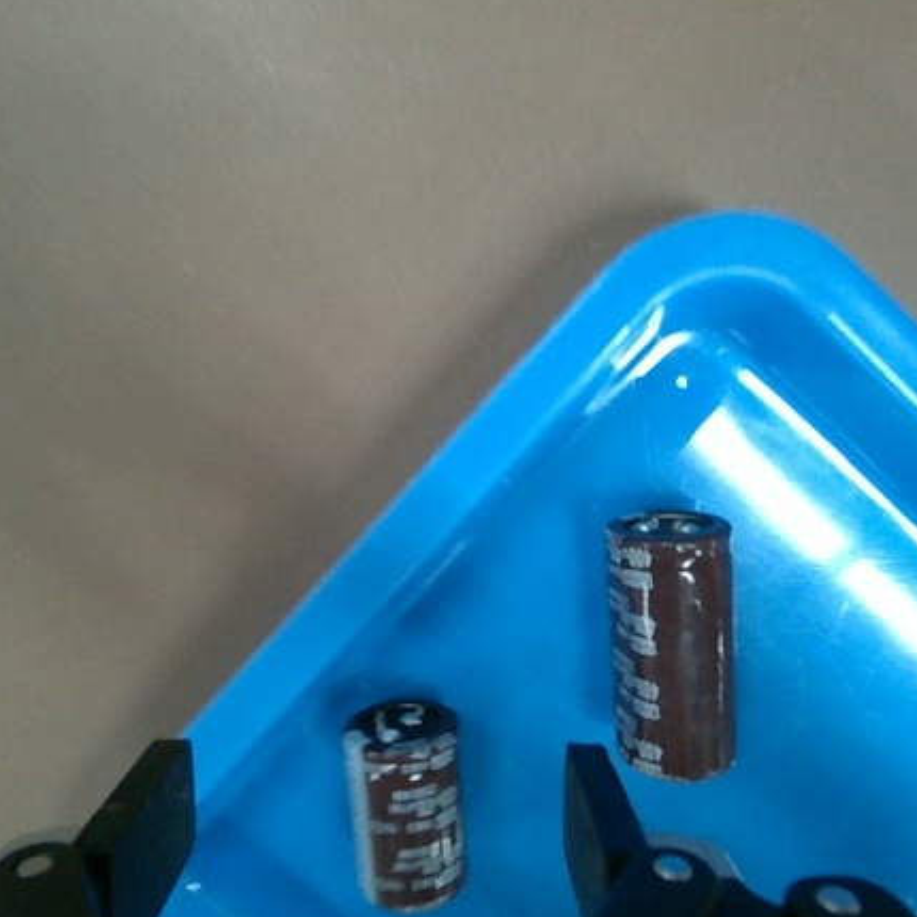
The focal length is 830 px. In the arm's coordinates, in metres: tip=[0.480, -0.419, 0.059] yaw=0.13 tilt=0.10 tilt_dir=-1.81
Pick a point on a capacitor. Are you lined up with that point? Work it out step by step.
Capacitor: pixel (408, 802)
Where the gripper would land: (394, 703)
Error right in the picture ~ 0.004 m
Error up in the picture ~ -0.019 m
Picture right, in the arm's axes = (cos(yaw), sin(yaw)) = (cos(0.13), sin(0.13)) = (0.992, 0.130)
Picture up, in the arm's axes = (-sin(yaw), cos(yaw)) = (-0.130, 0.992)
Move = error right * picture right + error up * picture up = 0.004 * (0.992, 0.130) + (-0.019) * (-0.130, 0.992) = (0.006, -0.018) m
Target = tip + move = (0.480, -0.419) + (0.006, -0.018) = (0.486, -0.437) m
Length of the move = sqrt(0.006**2 + (-0.018)**2) = 0.019 m
Lined up (within 0.02 m)? 0.019 < 0.02, so yes
